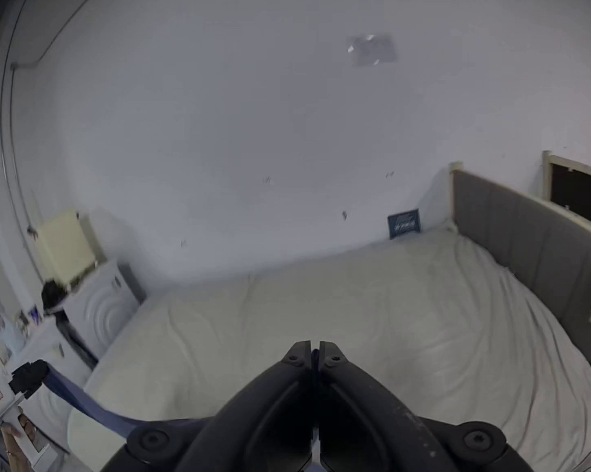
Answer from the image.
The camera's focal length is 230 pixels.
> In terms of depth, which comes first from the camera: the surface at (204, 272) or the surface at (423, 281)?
the surface at (423, 281)
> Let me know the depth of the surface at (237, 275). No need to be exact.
130 cm
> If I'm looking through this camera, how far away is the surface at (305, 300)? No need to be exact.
90 cm
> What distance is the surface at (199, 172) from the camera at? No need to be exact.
117 cm
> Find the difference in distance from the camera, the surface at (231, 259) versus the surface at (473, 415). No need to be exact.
106 cm
